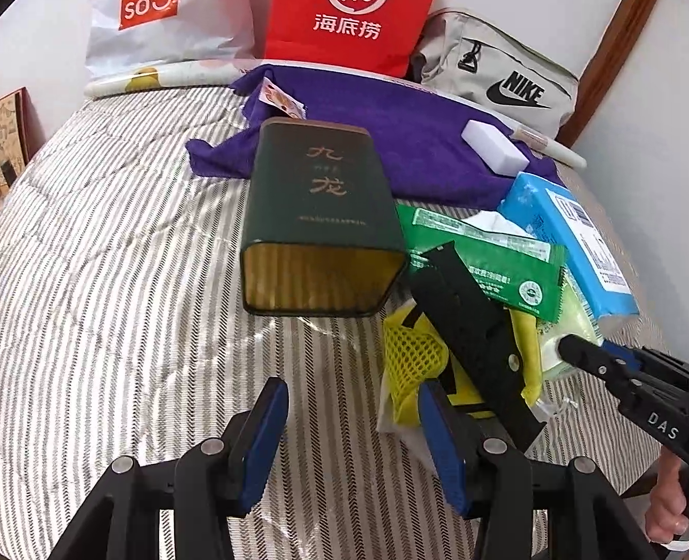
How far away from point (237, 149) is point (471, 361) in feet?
0.69

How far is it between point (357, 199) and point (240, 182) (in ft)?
0.43

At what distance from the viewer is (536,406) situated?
18.1 cm

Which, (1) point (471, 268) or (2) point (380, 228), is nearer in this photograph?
(2) point (380, 228)

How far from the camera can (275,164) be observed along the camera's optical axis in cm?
16.2

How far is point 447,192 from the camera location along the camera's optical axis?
0.872ft

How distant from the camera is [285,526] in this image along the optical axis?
115 millimetres

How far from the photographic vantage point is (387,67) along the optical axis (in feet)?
1.38

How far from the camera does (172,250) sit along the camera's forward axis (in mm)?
190

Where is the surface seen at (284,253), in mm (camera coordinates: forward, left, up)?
(136, 26, 12)

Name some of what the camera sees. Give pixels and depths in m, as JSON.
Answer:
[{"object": "striped bed cover", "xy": [99, 266], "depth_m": 0.169}]

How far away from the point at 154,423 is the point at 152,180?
0.20m

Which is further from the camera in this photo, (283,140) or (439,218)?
(439,218)

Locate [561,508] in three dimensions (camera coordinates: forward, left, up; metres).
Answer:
(0.050, -0.055, -0.057)

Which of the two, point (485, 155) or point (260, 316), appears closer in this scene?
point (260, 316)

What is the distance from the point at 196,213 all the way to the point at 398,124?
26.5cm

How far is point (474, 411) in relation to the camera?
0.15 meters

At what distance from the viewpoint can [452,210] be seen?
28.3 cm
